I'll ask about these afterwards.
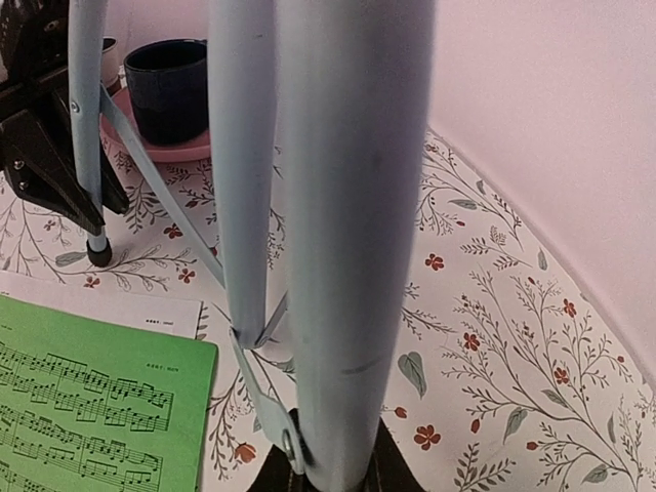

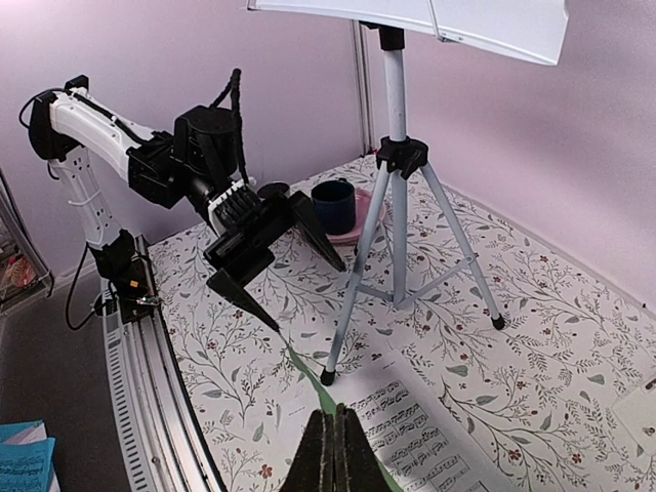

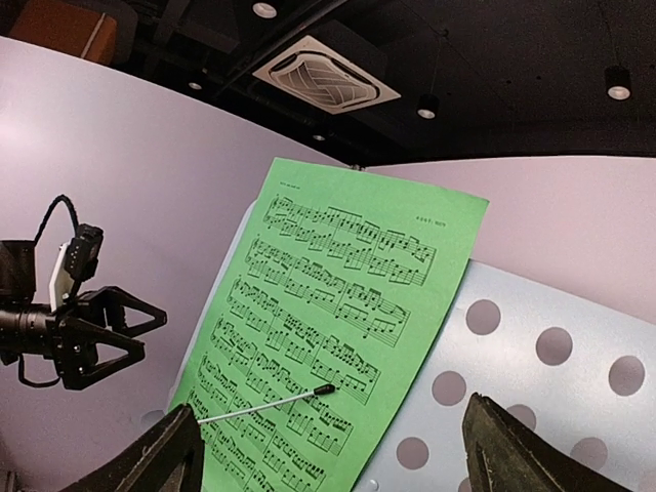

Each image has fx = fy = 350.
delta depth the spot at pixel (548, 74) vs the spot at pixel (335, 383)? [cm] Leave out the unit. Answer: 246.1
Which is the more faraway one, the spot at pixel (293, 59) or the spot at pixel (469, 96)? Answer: spot at pixel (469, 96)
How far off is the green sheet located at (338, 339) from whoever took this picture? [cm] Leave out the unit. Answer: 22.3
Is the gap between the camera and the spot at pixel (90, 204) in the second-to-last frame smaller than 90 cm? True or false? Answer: True.
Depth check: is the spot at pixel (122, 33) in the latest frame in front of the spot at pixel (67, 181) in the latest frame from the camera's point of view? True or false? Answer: False.
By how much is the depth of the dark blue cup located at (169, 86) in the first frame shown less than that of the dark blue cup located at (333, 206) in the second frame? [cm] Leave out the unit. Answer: 41.5
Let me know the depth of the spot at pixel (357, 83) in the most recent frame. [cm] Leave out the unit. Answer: 265.9
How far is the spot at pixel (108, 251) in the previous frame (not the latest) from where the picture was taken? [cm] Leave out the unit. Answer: 55.4
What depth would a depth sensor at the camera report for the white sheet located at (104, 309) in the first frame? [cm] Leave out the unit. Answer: 20.6
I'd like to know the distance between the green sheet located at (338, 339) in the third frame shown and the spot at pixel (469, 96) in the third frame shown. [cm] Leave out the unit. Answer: 403.2
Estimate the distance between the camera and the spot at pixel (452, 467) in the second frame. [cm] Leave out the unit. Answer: 34.7
